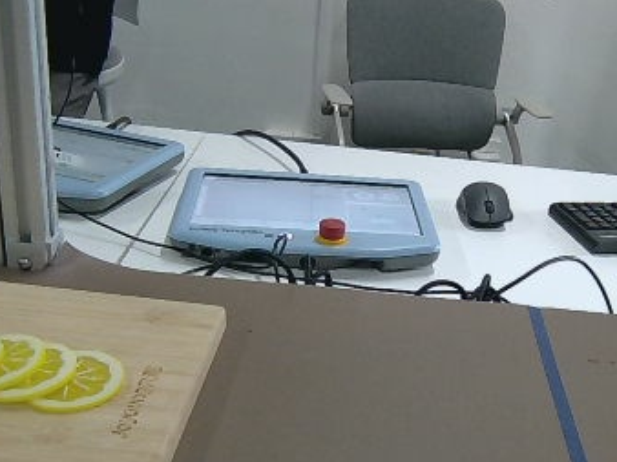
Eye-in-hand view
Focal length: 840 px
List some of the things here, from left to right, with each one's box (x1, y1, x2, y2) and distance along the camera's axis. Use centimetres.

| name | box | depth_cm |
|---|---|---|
| yellow lemon slice | [29, 351, 124, 413] | 48.6 |
| black computer mouse | [456, 181, 513, 228] | 109.3 |

